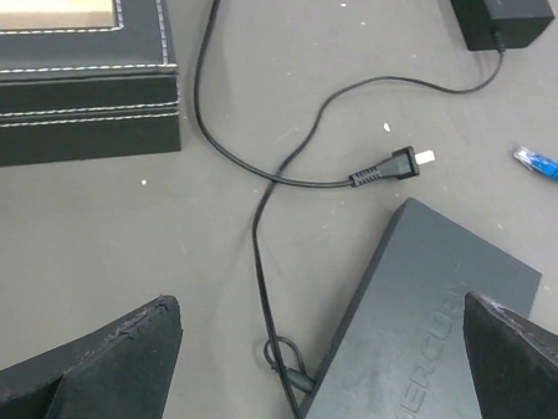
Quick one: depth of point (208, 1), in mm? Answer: 360 millimetres.
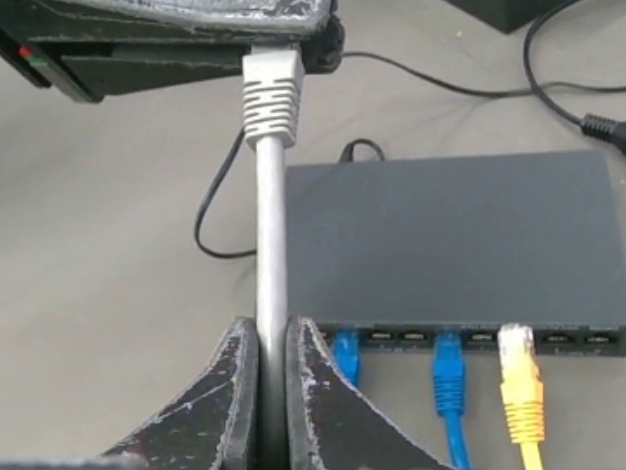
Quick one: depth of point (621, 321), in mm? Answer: 268 millimetres.
